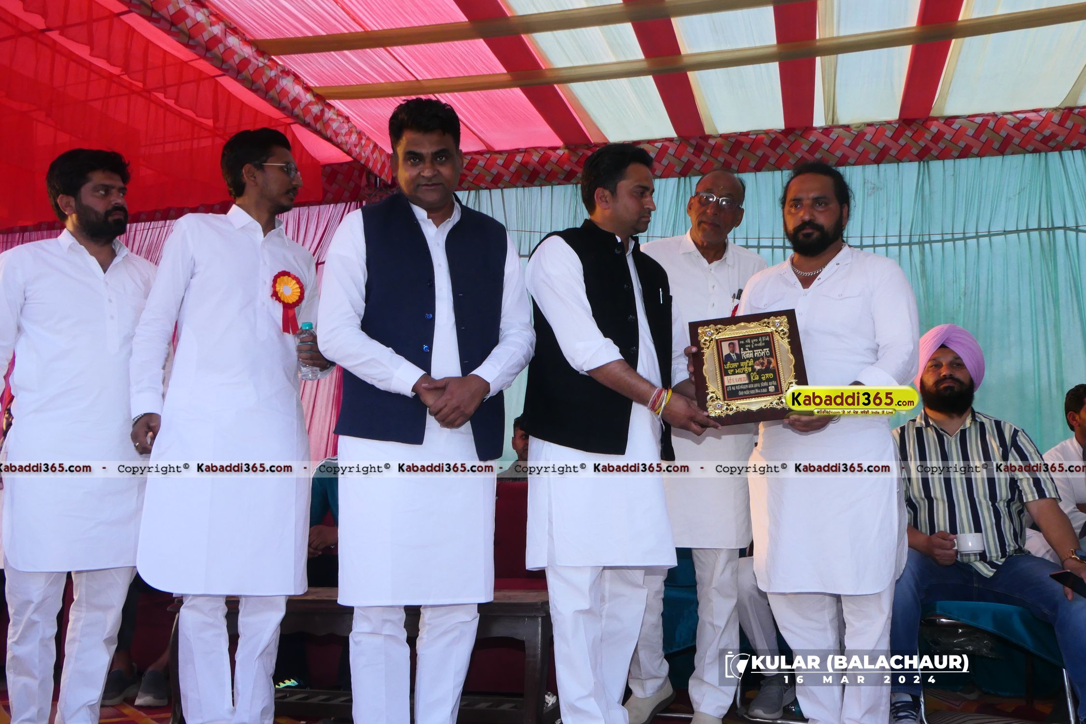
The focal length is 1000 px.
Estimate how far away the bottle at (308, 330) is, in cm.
274.0
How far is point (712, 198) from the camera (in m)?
3.041
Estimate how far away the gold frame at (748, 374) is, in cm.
252.0
